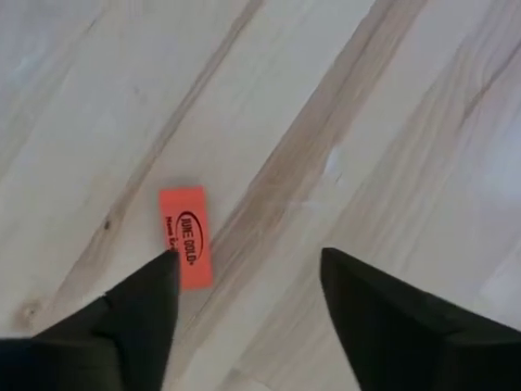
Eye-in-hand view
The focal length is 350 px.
left or right of the jaws: the small red-orange eraser seen at (182, 201)
left
From the tips of the fingers, how far forward along the approach axis is the small red-orange eraser seen at (182, 201)? I need it in mm.
51
